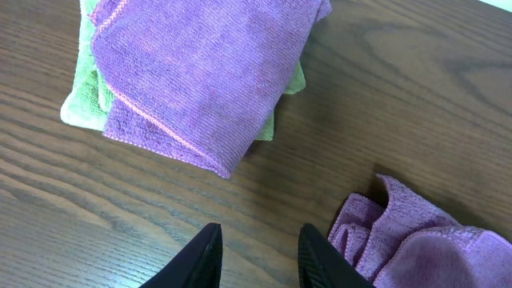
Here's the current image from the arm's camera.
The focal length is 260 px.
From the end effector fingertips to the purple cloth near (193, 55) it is 4.8 in.
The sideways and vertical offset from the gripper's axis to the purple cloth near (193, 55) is 1.6 in left and 2.0 in up.
